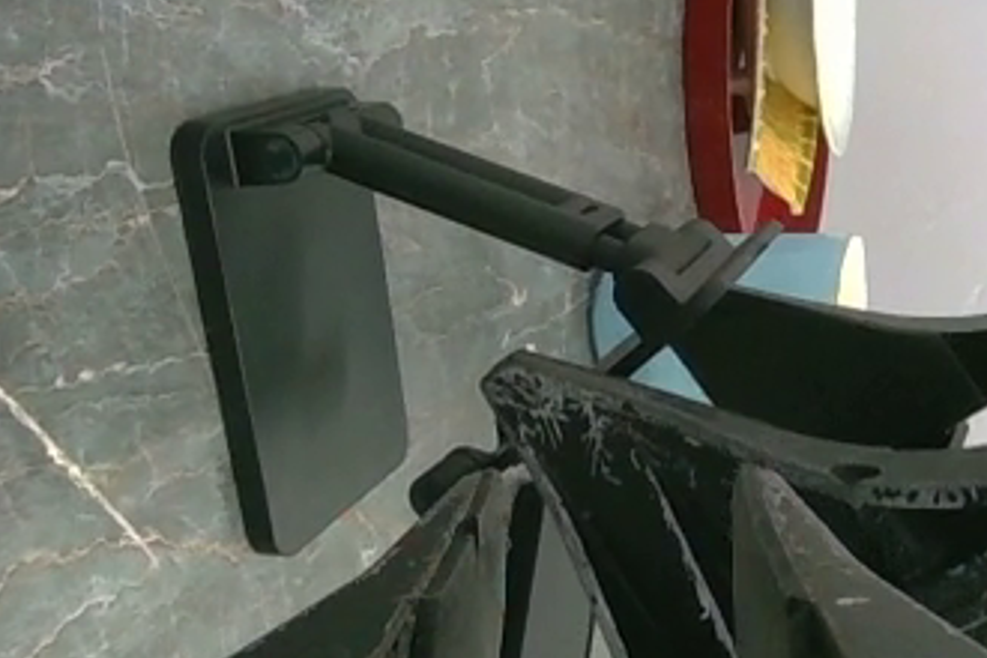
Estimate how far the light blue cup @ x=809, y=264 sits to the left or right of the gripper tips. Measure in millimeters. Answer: Maybe 76 mm right.
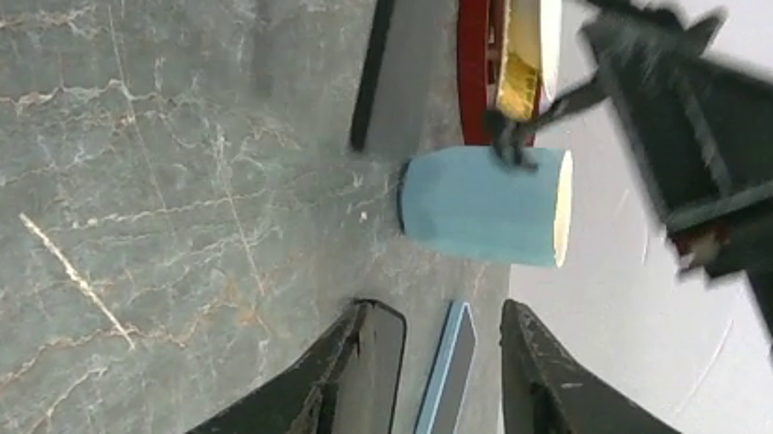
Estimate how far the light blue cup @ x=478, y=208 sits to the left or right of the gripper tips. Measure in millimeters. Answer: Maybe 24 mm right.
